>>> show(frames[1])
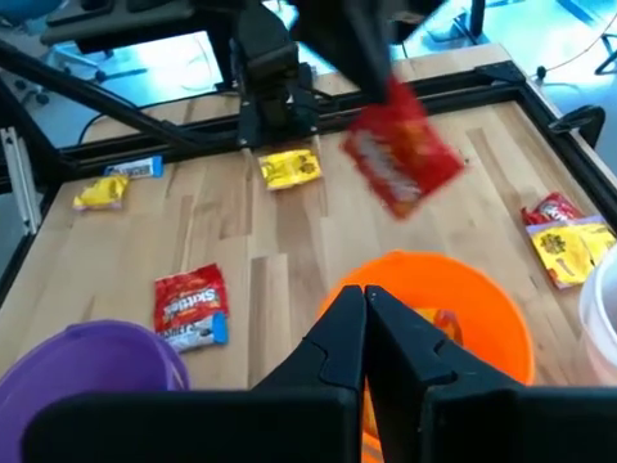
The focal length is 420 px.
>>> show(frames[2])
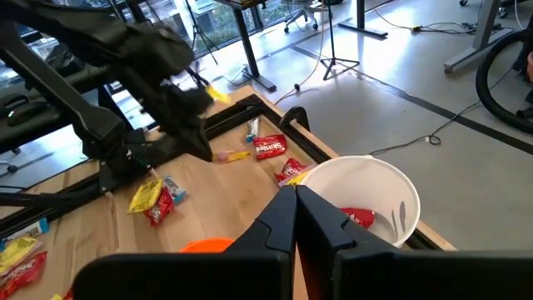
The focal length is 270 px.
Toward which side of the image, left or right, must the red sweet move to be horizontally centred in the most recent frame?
Right.
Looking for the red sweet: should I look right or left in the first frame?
Right.
